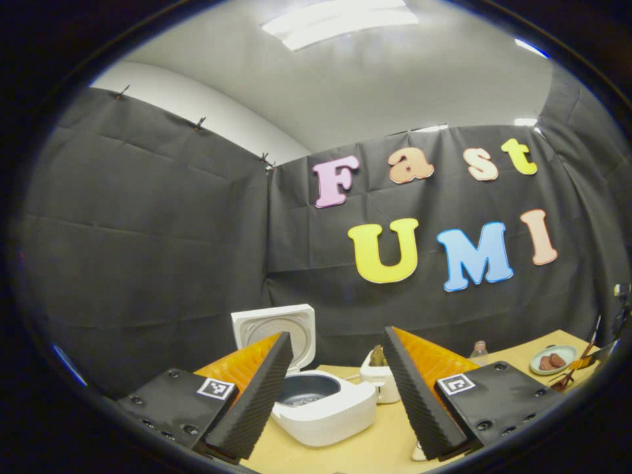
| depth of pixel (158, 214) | 0.73 m. |
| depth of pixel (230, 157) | 1.20 m. |
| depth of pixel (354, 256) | 1.02 m. |
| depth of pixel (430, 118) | 2.18 m. |
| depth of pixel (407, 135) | 1.09 m. |
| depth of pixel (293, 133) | 2.99 m. |
